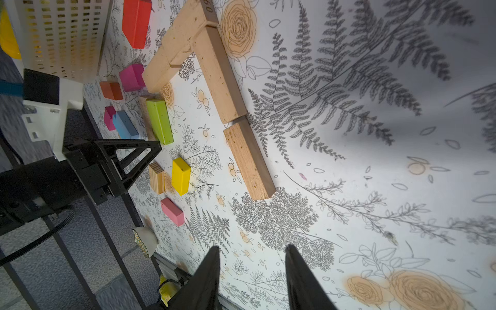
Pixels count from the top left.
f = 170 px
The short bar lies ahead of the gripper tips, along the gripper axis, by 144mm.
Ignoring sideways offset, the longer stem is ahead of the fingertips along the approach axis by 87mm.
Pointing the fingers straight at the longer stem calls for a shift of 2mm left and 8mm up.
